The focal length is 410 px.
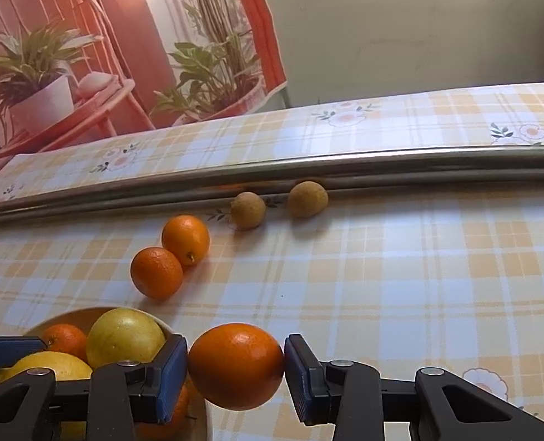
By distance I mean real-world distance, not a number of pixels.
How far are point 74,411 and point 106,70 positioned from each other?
2.955ft

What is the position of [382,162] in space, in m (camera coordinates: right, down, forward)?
(0.082, -0.044, 0.298)

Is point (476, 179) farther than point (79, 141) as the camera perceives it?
No

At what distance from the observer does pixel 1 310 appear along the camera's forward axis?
1.050 ft

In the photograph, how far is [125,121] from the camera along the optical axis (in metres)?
0.900

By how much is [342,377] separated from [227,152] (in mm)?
349

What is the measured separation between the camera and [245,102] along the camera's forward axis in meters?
1.149

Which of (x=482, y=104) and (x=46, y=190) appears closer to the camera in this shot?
(x=482, y=104)

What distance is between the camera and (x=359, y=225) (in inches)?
11.45

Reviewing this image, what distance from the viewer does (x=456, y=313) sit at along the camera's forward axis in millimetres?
217

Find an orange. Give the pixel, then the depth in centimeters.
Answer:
[237, 364], 12.3 centimeters

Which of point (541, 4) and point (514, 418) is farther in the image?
point (541, 4)

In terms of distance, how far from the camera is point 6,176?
573 mm

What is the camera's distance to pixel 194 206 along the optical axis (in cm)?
36.0

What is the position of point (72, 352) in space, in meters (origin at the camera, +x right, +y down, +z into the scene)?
(-0.124, 0.082, 0.229)

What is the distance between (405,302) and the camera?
23.3 cm

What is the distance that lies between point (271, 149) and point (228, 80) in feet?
2.509

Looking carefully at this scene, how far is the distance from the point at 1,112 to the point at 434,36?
125.6cm
